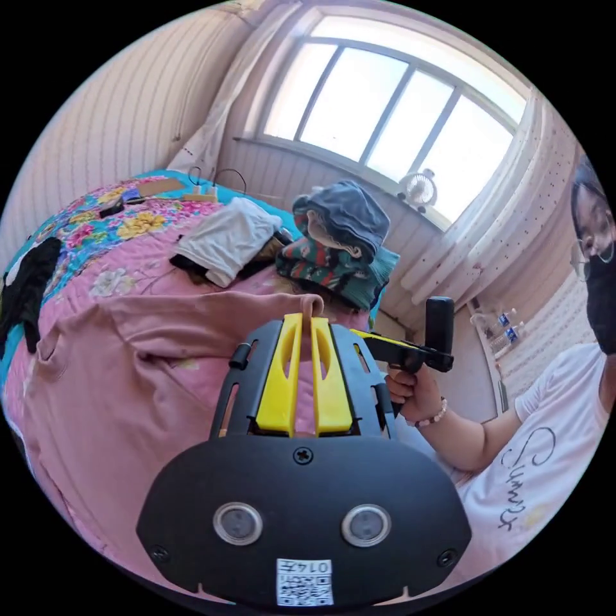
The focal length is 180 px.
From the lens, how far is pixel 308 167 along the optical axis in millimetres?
1170

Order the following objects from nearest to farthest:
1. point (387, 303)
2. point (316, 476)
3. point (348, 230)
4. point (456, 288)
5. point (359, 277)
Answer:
point (316, 476)
point (348, 230)
point (359, 277)
point (456, 288)
point (387, 303)

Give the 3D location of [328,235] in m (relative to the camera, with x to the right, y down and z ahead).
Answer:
(0.044, -0.192, 0.416)

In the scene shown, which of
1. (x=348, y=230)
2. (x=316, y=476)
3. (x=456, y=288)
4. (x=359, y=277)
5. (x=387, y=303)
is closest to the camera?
(x=316, y=476)

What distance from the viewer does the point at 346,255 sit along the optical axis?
407 mm

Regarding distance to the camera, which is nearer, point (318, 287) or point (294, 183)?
point (318, 287)

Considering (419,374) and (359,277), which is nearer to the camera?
(419,374)

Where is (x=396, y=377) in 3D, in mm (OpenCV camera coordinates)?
(112, 82, 213)

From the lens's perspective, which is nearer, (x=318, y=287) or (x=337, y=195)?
(x=337, y=195)

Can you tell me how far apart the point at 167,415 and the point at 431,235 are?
1665 mm

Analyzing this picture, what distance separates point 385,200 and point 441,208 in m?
0.440

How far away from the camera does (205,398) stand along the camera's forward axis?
0.270 m

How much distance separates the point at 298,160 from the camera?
116.1 cm

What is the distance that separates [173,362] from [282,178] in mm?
1610

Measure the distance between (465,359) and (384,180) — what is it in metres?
1.425

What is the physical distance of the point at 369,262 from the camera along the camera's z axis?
396 millimetres

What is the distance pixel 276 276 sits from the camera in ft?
1.824

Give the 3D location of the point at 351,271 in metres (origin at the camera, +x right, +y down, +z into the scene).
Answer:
(0.103, -0.109, 0.446)

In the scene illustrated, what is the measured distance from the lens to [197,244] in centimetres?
42.4

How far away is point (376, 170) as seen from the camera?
1.131 m

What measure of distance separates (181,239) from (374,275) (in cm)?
57.3

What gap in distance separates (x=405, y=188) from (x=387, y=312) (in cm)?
116.4

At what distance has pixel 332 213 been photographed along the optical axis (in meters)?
0.381
